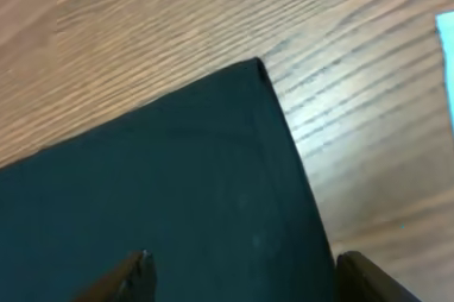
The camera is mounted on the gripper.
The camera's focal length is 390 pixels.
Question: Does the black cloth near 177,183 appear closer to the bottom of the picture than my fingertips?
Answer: no

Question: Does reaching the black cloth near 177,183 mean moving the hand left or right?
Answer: left

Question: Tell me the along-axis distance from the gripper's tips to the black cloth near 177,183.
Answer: 13.8 centimetres

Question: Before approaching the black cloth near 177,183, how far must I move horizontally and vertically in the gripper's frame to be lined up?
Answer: left: 4.3 centimetres / down: 6.3 centimetres

